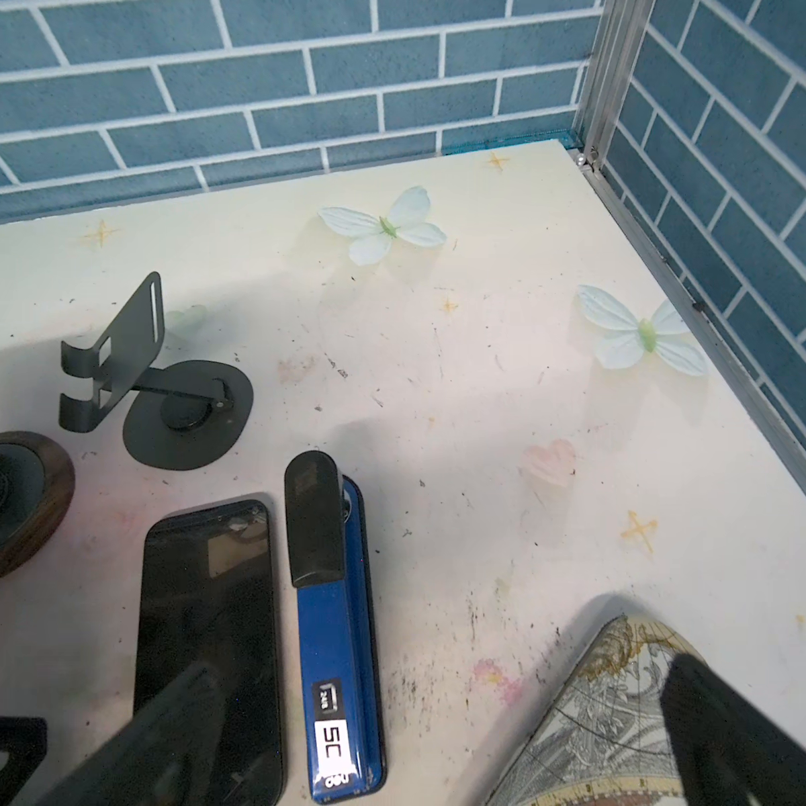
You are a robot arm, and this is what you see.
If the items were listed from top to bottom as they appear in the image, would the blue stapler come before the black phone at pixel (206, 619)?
yes
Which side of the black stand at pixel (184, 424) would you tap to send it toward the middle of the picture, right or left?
left
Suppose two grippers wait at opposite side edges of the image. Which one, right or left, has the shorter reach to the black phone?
left
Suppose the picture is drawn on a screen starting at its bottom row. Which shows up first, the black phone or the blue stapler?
the black phone
